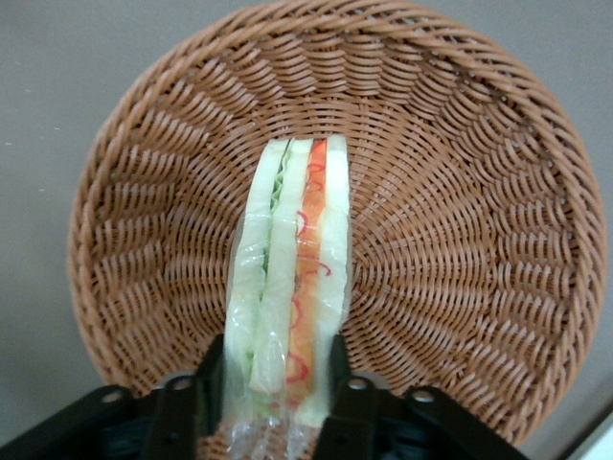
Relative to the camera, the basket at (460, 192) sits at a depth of 9 inches.
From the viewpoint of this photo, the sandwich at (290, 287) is 6 inches away.
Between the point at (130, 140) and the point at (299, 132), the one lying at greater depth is the point at (299, 132).
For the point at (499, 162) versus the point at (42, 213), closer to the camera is the point at (499, 162).
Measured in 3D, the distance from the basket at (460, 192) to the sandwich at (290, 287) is 5 inches.
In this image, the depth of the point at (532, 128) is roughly 7 inches.
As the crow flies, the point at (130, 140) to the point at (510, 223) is 9 inches.
